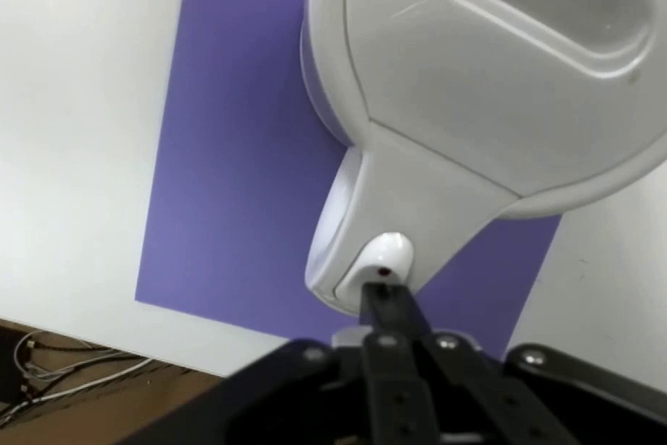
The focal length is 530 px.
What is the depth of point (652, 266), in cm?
34.4
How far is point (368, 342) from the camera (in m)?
0.128
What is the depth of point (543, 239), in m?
0.341
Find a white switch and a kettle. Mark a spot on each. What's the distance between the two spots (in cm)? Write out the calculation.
White switch: pixel (389, 252), depth ≈ 17.2 cm
Kettle: pixel (514, 109), depth ≈ 15.0 cm
Gap across the image ≈ 5.1 cm
Depth gap = 17.2 - 15.0 = 2.2 cm
Distance = √(gap across the image² + depth gap²) = √(5.1² + 2.2²) = 5.6 cm
